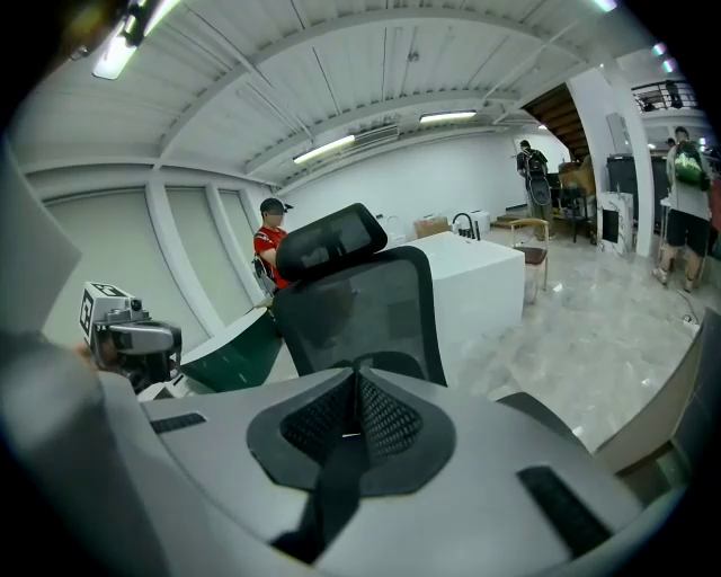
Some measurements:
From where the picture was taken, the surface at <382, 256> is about 0.5 metres away.
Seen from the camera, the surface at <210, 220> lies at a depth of 2.1 metres.
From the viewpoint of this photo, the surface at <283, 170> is 3.5 metres away.
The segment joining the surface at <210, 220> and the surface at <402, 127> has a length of 4.3 metres.
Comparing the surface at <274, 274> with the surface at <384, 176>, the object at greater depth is the surface at <384, 176>.
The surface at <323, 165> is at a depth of 3.6 metres.
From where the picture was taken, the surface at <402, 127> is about 3.0 metres away.
